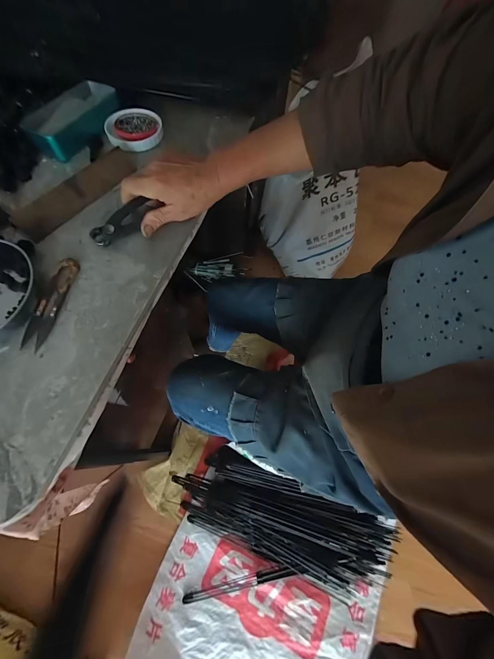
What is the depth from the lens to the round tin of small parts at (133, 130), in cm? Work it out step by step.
Opposite edges: (104, 130), (163, 130)
Actual span across the view ≈ 9.5 cm
Span in the image = 163 - 104 = 59 px
Focal length ≈ 270 px
Depth = focal length × actual span / span in the image = 270 × 9.5 / 59 = 43.5 cm
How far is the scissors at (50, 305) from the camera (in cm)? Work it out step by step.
Opposite edges: (67, 258), (21, 349)
Actual span across the view ≈ 11.9 cm
Span in the image = √((67 - 21)² + (349 - 258)²) = 102 px
Depth = focal length × actual span / span in the image = 270 × 11.9 / 102 = 31.5 cm
